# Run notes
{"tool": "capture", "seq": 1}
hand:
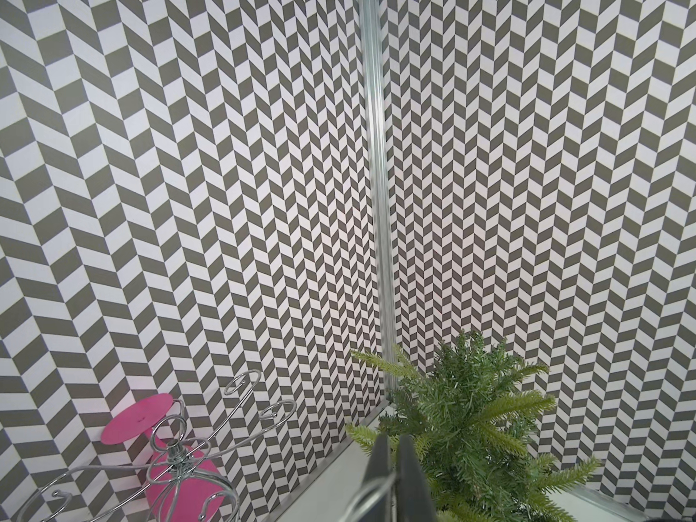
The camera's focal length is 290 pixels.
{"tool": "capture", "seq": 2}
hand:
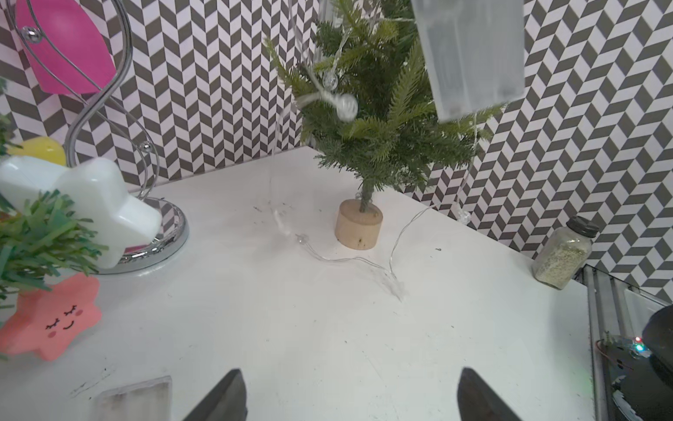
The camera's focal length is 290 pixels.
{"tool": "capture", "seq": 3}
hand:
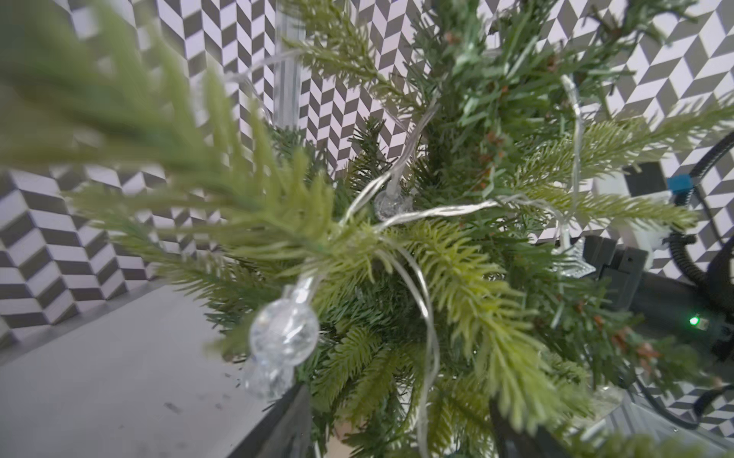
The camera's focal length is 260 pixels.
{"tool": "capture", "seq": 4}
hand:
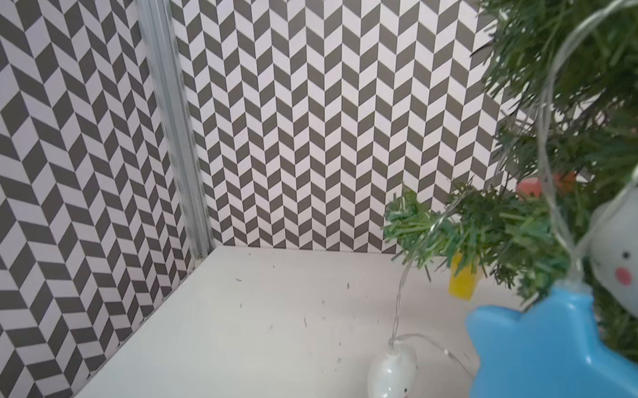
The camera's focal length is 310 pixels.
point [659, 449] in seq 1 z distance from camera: 47.2 centimeters.
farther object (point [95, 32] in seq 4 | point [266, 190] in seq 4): Point [266, 190] in seq 4.
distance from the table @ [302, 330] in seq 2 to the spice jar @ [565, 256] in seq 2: 44.2 centimeters.
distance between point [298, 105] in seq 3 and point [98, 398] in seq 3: 50.5 centimeters.
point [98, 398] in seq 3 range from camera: 26.5 centimeters.
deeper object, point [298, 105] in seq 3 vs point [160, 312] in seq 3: Point [298, 105] in seq 3.
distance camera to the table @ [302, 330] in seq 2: 34.9 centimeters.
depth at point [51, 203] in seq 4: 33.0 centimeters.
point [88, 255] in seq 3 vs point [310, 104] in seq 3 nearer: Point [88, 255] in seq 3.
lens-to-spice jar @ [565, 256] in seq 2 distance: 49.8 centimeters.
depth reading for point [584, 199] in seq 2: 58.1 centimeters.
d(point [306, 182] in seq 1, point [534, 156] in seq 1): 41.3 centimeters.
